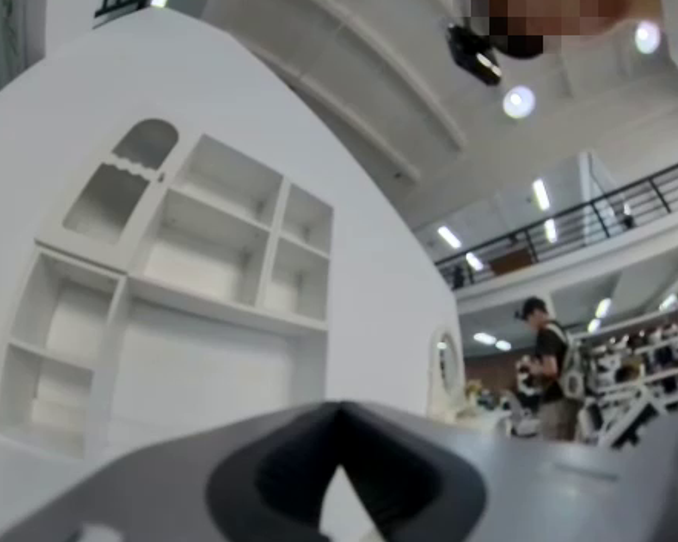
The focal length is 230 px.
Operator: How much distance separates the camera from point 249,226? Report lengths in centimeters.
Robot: Roughly 80.8 cm.
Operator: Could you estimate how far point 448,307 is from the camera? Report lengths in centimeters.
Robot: It's roughly 230.4 cm from the lens.
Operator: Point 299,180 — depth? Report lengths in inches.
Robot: 53.4 in or so.
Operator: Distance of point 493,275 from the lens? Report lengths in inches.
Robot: Close to 176.3 in.
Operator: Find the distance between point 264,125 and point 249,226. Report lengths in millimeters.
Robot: They're about 938 mm apart.
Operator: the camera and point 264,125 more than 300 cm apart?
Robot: no
